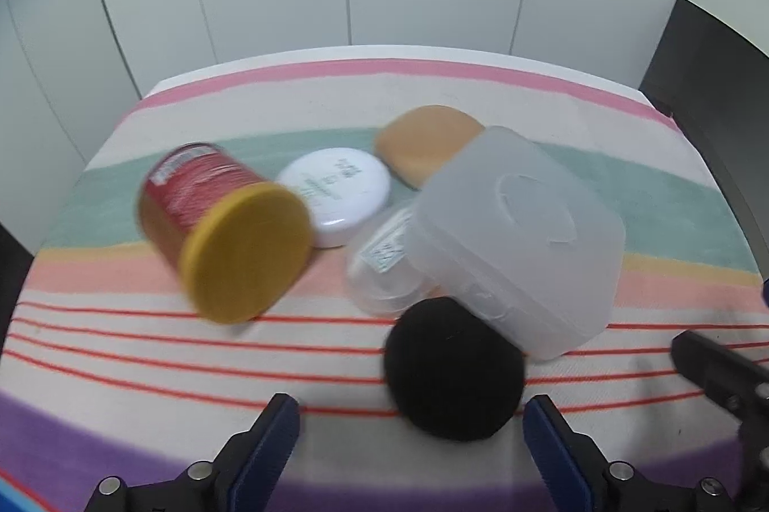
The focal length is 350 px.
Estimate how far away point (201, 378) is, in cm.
12.5
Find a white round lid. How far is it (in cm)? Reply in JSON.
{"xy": [344, 184], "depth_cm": 15.1}
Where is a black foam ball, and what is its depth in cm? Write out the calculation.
Location: (452, 374)
Edge pixels: (391, 330), (510, 418)
Span in pixels = √((510 - 391)² + (418 - 330)²) = 148 px
Real span ≈ 5.3 cm
Depth = focal length × real span / span in pixels = 350 × 5.3 / 148 = 12.5 cm
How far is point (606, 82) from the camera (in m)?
0.26
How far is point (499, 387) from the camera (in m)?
0.12
